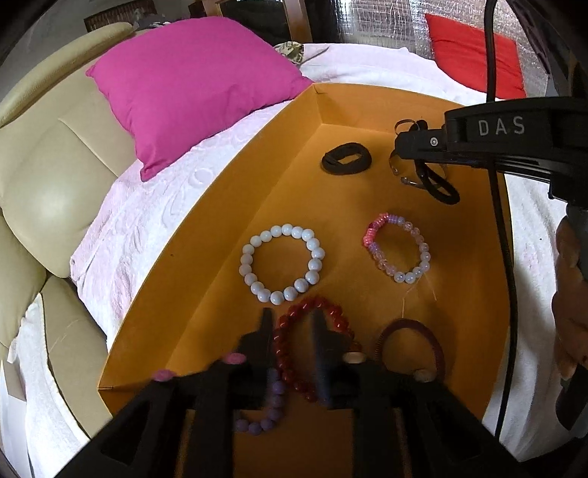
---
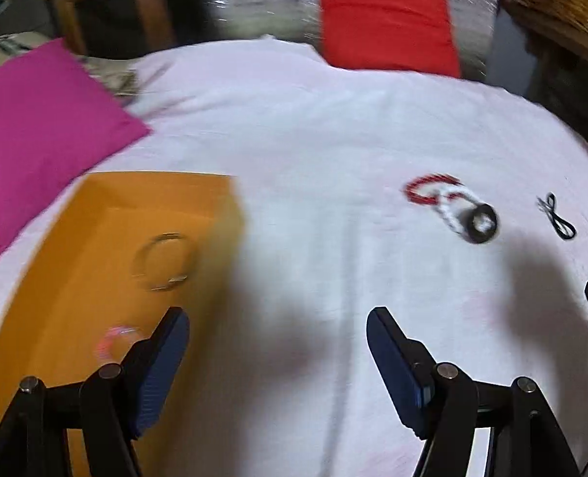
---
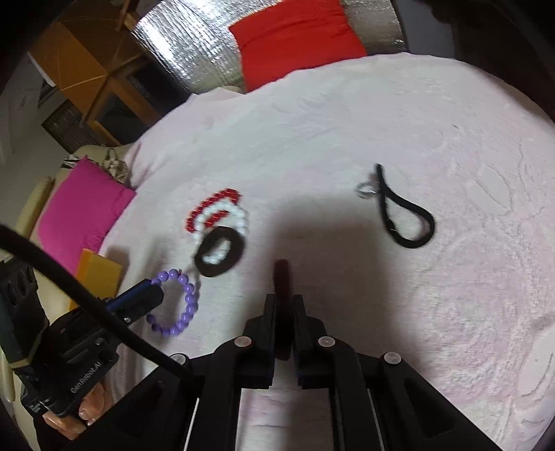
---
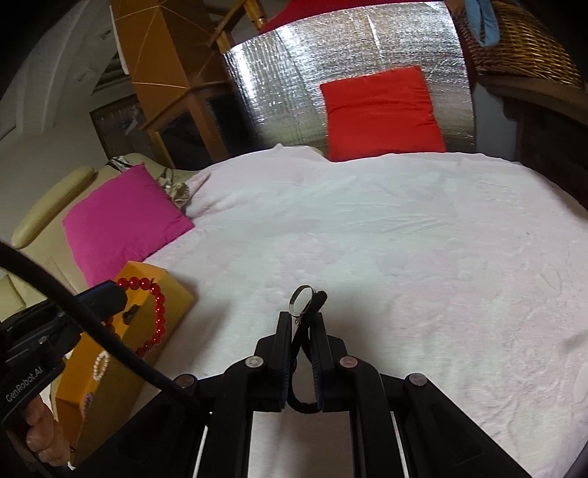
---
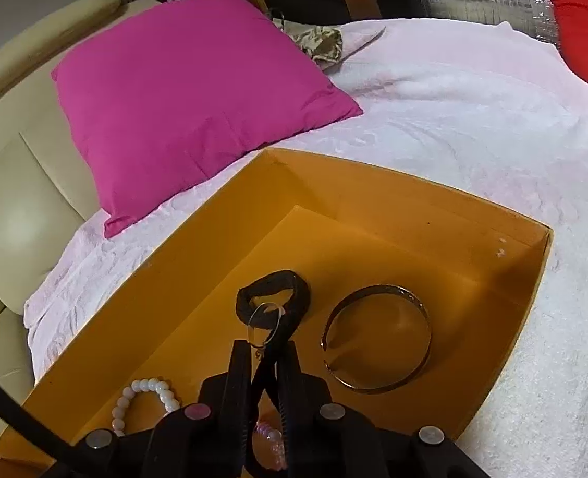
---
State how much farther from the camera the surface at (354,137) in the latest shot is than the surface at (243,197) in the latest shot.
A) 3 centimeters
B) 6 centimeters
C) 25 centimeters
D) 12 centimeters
D

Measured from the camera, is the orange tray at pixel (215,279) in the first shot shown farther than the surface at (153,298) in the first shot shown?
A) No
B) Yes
B

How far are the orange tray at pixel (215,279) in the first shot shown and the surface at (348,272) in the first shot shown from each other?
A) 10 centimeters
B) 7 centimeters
A

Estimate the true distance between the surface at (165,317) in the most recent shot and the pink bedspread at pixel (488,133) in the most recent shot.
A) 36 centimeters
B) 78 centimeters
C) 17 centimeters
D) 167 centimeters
A

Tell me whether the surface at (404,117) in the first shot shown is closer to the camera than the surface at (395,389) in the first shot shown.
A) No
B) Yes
A

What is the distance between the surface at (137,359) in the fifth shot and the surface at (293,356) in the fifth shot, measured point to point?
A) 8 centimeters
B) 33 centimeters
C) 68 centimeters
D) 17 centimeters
D

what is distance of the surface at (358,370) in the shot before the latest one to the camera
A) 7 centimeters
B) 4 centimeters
A

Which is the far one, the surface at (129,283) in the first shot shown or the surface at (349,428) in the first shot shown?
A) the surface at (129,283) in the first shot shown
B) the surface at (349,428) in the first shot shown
A

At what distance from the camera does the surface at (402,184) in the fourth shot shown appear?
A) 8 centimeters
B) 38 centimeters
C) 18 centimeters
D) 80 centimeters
B

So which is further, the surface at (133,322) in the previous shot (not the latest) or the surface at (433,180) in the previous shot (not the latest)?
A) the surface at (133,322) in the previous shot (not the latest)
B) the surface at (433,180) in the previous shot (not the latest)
B

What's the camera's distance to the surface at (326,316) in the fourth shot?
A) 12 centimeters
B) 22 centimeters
B

